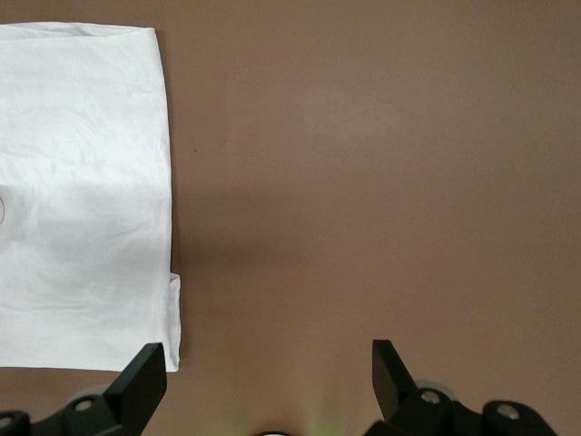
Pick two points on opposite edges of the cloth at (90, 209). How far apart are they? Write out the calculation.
Real size ≈ 59.0 cm
Edges: (90, 24), (90, 368)
Apparent size = 368 - 24 = 344 px
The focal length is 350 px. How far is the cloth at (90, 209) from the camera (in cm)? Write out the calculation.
Depth = focal length * real size / apparent size = 350 * 59.0 / 344 = 60.0 cm
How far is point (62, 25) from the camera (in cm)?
54.8
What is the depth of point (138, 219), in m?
0.60
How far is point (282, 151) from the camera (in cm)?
58.9
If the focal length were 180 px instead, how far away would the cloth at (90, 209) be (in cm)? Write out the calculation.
Depth = focal length * real size / apparent size = 180 * 59.0 / 344 = 30.9 cm
